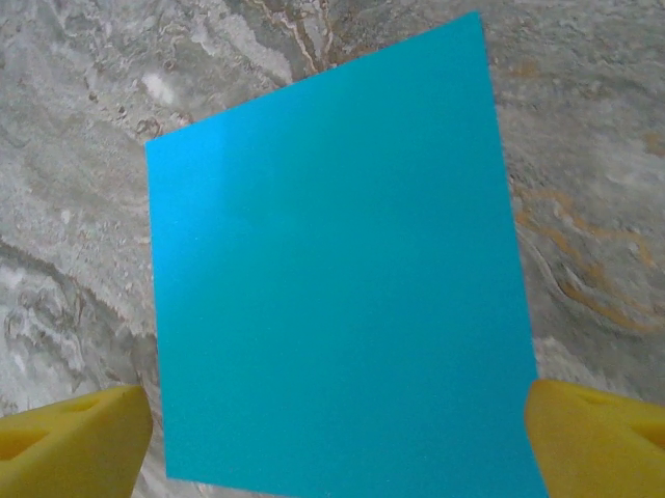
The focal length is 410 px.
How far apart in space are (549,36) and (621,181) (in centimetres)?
5.7

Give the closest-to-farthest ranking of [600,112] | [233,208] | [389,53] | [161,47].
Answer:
1. [600,112]
2. [389,53]
3. [233,208]
4. [161,47]

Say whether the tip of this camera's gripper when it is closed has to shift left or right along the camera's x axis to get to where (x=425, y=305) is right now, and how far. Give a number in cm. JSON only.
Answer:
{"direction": "right", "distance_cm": 3.4}

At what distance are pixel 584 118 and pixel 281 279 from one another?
0.135 m

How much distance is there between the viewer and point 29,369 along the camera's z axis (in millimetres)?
286

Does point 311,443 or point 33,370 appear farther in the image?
point 33,370

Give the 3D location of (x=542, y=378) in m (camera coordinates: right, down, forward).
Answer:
(0.071, 0.044, 0.138)

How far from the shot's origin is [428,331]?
156mm

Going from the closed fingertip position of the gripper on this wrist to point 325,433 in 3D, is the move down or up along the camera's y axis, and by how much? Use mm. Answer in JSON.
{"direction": "down", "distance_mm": 44}

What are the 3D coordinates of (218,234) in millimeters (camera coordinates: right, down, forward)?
(-59, -7, 209)

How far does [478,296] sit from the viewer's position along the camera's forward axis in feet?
0.487

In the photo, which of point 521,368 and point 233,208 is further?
point 233,208

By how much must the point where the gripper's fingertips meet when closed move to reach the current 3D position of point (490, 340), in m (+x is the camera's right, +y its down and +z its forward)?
(0.056, -0.002, 0.053)

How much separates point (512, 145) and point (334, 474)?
0.495 feet

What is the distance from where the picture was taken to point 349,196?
0.574ft

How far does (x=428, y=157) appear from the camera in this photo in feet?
0.524

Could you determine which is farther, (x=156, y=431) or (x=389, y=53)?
(x=156, y=431)

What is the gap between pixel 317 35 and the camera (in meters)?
0.187

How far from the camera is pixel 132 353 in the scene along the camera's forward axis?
0.236 meters

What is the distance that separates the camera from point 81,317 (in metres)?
0.261

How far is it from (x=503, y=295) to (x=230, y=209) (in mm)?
134

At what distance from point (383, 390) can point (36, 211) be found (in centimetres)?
28.3

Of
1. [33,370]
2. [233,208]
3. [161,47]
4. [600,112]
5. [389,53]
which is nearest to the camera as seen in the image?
[600,112]

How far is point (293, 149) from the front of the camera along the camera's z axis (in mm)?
190

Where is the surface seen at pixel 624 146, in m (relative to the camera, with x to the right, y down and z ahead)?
(0.094, -0.033, 0.130)

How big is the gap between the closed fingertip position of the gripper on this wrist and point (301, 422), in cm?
9.8

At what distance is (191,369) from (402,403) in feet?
0.378
